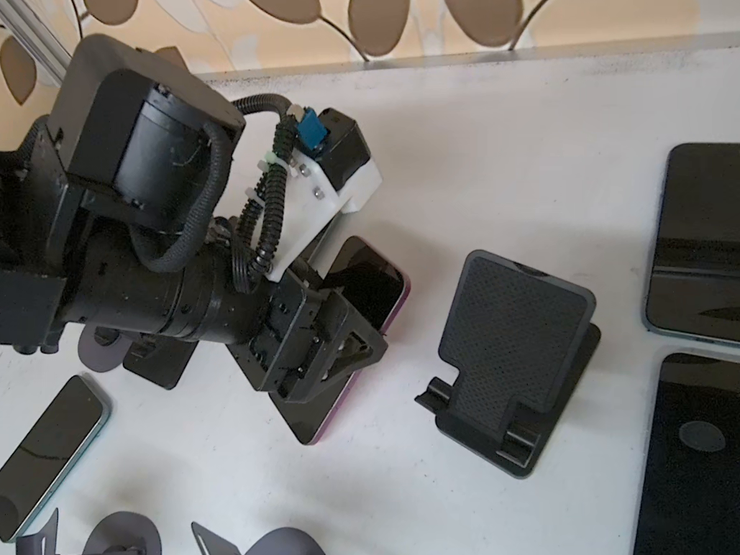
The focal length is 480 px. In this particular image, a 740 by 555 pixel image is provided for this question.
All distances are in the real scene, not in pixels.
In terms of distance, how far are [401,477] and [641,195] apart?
0.271m

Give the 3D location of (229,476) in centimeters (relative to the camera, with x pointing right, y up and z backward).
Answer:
(-11.5, -15.3, -37.5)

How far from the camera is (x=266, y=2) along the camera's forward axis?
567mm

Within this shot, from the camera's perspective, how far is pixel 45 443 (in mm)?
426

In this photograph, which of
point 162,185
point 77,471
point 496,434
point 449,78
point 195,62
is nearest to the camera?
point 162,185

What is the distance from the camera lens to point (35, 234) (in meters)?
0.187

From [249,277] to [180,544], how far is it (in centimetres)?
23.3

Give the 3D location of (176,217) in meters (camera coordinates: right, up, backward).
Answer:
(-0.084, 0.024, -0.202)

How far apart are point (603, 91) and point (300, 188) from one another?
1.035 ft

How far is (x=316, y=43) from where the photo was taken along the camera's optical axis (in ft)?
1.948

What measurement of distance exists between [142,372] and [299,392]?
22.1 centimetres

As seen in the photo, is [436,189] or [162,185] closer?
[162,185]

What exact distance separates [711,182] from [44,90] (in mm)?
868

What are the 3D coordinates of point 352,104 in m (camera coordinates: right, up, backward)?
(-0.023, 0.173, -0.549)

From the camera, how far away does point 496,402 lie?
289mm

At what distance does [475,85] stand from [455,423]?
31.9cm

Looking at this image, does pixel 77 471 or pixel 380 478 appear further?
pixel 77 471

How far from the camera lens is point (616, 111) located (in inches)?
18.05

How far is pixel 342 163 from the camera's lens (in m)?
0.300

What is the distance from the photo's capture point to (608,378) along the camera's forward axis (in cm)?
35.1

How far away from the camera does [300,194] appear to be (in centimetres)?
29.3

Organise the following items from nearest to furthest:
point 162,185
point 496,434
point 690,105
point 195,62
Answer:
point 162,185
point 496,434
point 690,105
point 195,62

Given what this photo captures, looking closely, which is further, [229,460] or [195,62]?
[195,62]
